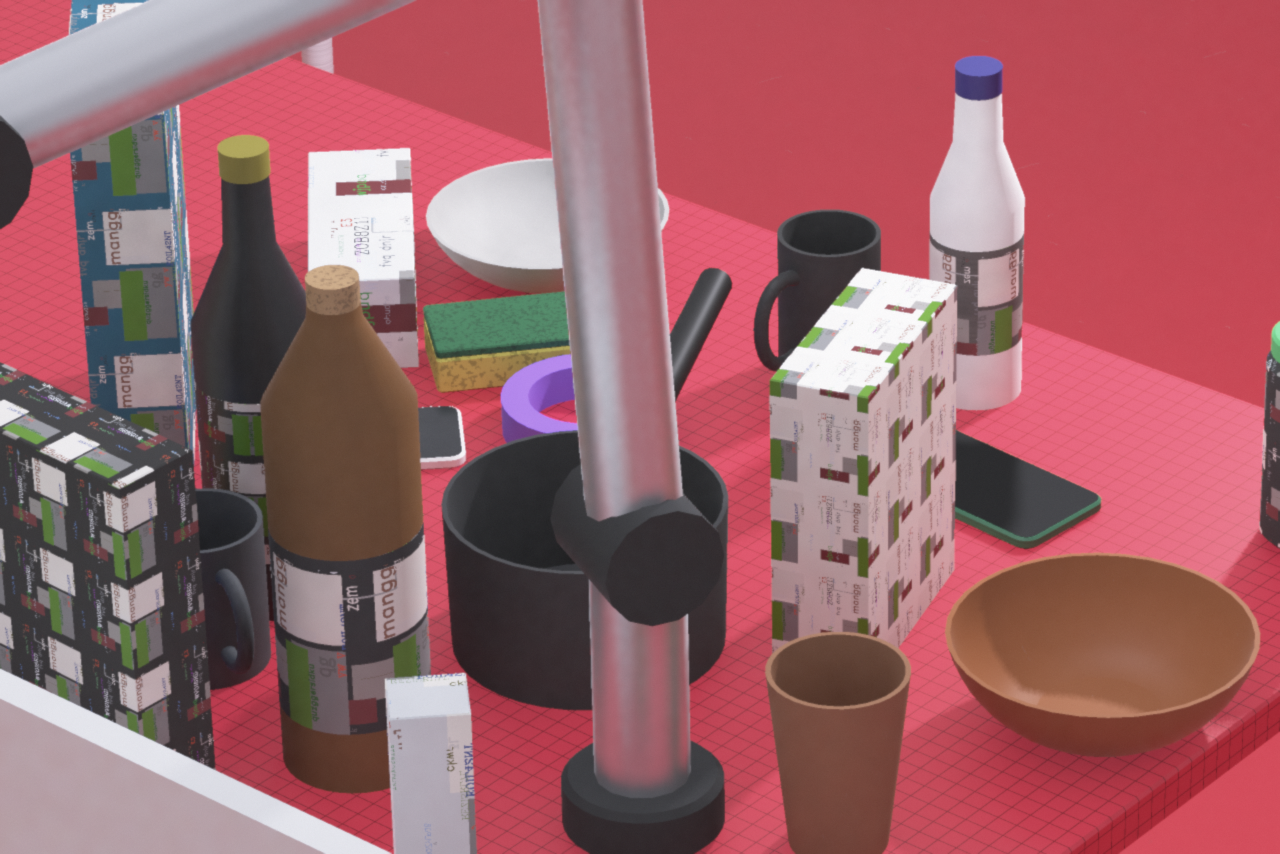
- Could you estimate how far the box at (369, 236) is from the camera? Use a full sentence.
- As far as I can tell, the box at (369, 236) is 3.44 m from the camera.
- Would you say the bottle at (981, 240) lies more than 8 m from where the camera is? Reply YES or NO.
- NO
- Let me check the distance from the bottle at (981, 240) to the bowl at (1102, 650). Use a full sentence.
- The bottle at (981, 240) and the bowl at (1102, 650) are 0.34 m apart.
- The cup at (838, 738) or the spot at (1065, 244): which one is farther away from the camera? Use a full sentence.
- Ranking the cup at (838, 738) and the spot at (1065, 244) by depth, the farther comes out as the spot at (1065, 244).
- What is the distance between the camera and the bowl at (1102, 650)? Use a full sentence.
- In camera coordinates, the bowl at (1102, 650) has a depth of 3.08 m.
- Let me know the depth of the spot at (446, 635). Use a full sentence.
- In camera coordinates, the spot at (446, 635) has a depth of 3.13 m.
- Say the depth of the spot at (462, 385). Use a full sentence.
- In this image, the depth of the spot at (462, 385) is roughly 3.39 m.
- How far is the box at (369, 236) from the cup at (838, 738)? Use a full sentence.
- The distance from the box at (369, 236) to the cup at (838, 738) is 0.72 m.
